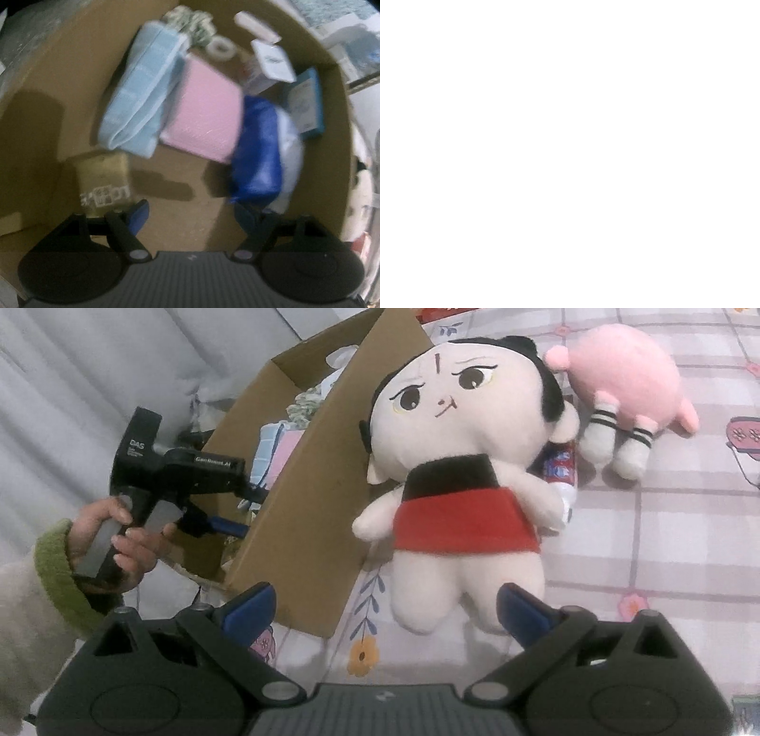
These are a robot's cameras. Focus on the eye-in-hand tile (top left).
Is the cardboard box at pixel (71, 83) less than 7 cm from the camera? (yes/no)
no
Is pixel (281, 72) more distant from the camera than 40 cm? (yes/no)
no
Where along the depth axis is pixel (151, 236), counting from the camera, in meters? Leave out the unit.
0.183
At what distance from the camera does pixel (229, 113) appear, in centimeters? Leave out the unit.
17.9
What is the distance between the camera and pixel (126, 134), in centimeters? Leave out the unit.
14.9
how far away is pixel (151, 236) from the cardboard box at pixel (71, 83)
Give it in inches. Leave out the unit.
6.6
